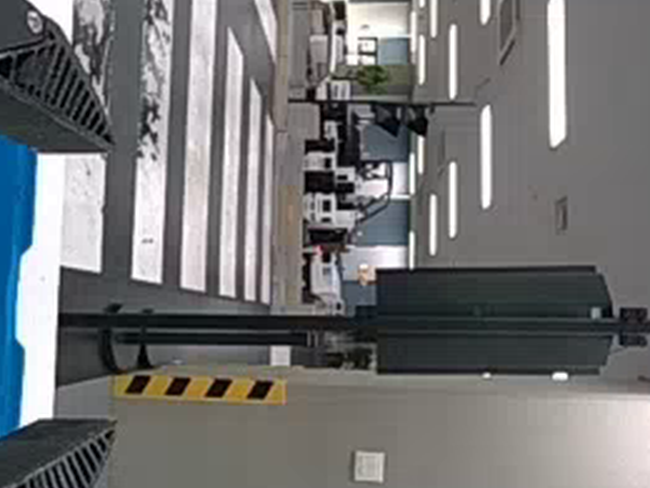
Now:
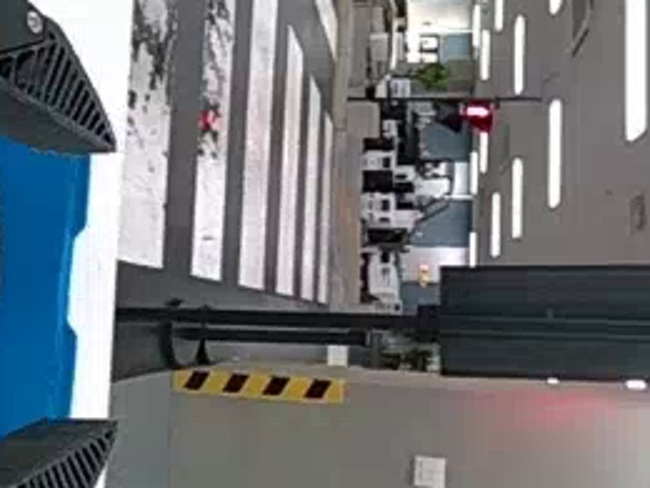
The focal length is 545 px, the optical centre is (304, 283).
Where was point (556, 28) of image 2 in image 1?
[485, 38]
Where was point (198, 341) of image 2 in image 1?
[139, 346]
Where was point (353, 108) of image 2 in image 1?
[294, 110]
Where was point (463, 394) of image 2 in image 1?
[400, 390]
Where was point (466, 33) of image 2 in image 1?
[403, 38]
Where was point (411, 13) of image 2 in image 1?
[350, 16]
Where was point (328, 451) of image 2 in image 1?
[272, 450]
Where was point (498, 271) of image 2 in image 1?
[429, 273]
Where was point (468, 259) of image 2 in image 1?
[408, 257]
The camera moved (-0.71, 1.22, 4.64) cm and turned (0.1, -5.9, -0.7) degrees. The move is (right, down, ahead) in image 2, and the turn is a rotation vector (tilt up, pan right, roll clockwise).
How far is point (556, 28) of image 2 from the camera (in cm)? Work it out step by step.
Match in image 1: (485, 38)
Lens distortion: small
With the camera's turn undone = (485, 38) rotated by (-0.1, 5.9, 0.7) degrees = (553, 32)
Shift in y = 32 - 28 = 4 px, too small to triangulate
Depth: about 582.8 cm
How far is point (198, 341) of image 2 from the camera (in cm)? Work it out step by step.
Match in image 1: (139, 346)
Lens distortion: small
With the camera's turn undone = (139, 346) rotated by (-0.1, 5.9, 0.7) degrees = (198, 344)
Shift in y = 344 - 341 = 3 px, too small to triangulate
Depth: about 272.7 cm
